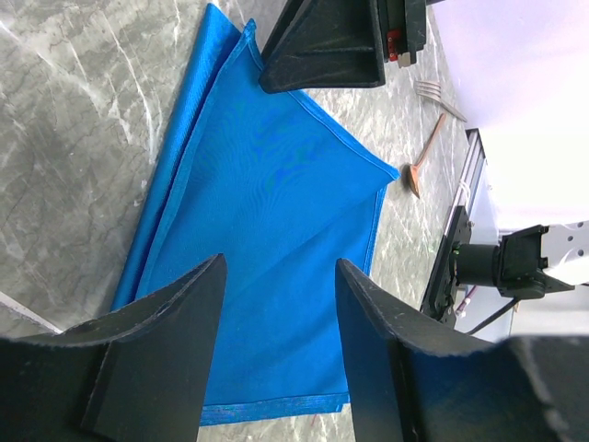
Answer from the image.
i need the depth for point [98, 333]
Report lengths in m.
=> 0.071 meters.
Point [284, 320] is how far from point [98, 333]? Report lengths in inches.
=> Roughly 8.3 inches.
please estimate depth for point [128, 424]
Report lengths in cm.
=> I'd estimate 6.9 centimeters.
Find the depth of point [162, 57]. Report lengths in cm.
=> I'd say 20.1 centimeters.
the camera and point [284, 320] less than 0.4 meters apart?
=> yes
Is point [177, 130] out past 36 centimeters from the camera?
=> no
